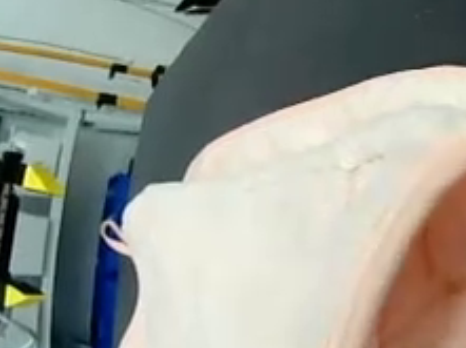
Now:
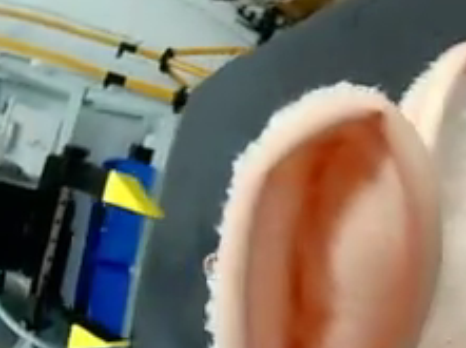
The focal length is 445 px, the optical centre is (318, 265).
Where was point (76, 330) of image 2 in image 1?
[9, 288]
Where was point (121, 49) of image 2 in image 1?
[112, 70]
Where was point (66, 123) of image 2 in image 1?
[66, 145]
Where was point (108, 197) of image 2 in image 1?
[26, 183]
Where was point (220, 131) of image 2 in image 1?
[154, 132]
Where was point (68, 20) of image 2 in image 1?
[61, 48]
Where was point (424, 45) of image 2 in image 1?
[244, 26]
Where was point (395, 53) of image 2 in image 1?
[231, 39]
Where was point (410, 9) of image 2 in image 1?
out of view
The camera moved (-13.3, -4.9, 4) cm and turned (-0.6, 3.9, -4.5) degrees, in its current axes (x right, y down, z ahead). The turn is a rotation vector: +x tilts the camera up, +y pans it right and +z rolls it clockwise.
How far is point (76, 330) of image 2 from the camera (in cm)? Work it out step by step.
Same point in image 1: (9, 288)
Lens distortion: too large to triangulate
Estimated depth ≈ 26.4 cm
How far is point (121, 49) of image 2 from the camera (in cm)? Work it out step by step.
Same point in image 1: (112, 70)
Lens distortion: too large to triangulate
Estimated depth ≈ 163.9 cm
